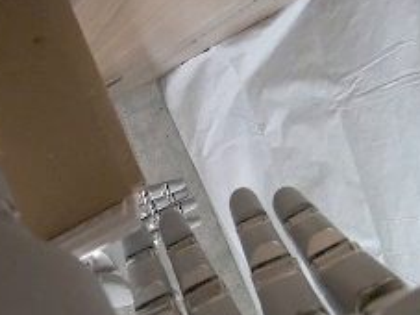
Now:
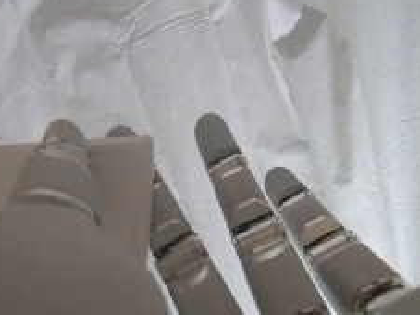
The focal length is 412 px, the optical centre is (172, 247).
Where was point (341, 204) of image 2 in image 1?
out of view
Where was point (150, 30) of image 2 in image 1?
[371, 88]
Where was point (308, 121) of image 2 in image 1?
out of view
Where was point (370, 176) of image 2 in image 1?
out of view
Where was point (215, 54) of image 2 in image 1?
out of view
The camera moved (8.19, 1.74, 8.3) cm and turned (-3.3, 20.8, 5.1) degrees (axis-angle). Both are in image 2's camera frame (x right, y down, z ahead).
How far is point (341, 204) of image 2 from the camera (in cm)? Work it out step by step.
Same point in image 1: out of view, so can't triangulate
Depth by eye ≈ 64.1 cm
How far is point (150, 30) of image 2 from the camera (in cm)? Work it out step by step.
Same point in image 1: (371, 88)
Lens distortion: small, but non-square pixels can throw off triangulation
Depth by eye ≈ 68.0 cm
